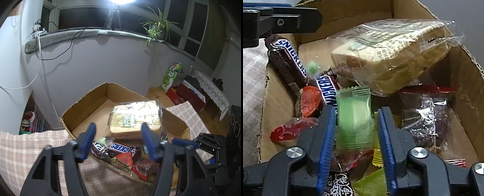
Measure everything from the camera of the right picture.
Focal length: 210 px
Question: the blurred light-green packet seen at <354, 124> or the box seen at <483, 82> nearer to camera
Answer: It's the blurred light-green packet.

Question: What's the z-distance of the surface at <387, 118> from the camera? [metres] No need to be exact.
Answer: 0.11m from the camera.

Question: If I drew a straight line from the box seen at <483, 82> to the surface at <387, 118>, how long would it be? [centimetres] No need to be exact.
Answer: I get 9cm.

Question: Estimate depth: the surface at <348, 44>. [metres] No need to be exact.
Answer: Estimated at 0.20m.

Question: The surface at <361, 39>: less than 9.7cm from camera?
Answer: no

